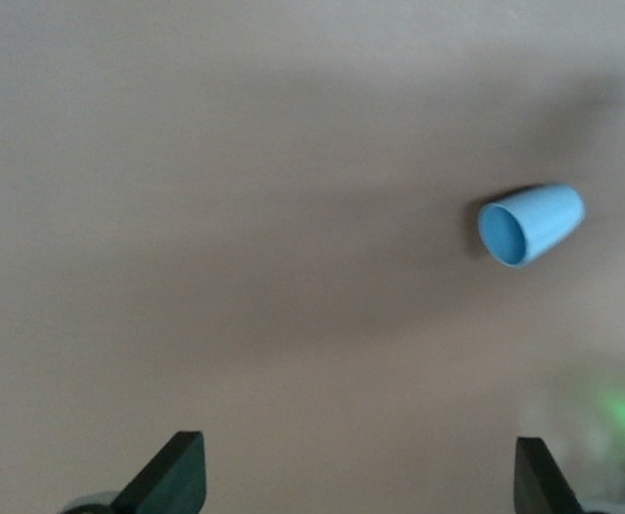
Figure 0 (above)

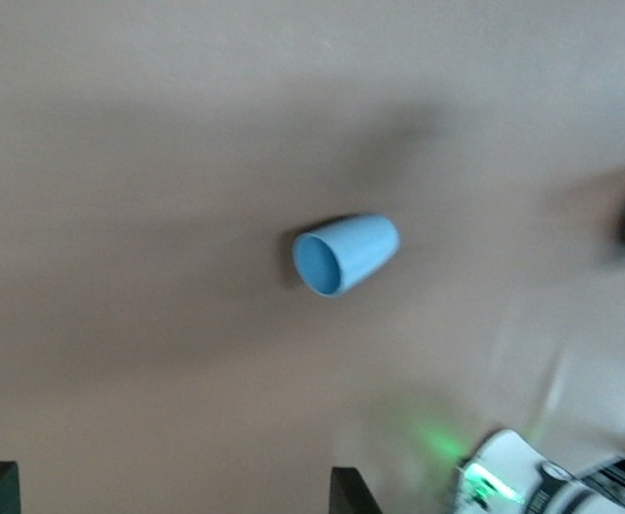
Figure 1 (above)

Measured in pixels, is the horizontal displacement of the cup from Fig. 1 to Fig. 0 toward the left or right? right
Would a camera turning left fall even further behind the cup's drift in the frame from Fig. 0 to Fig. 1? no
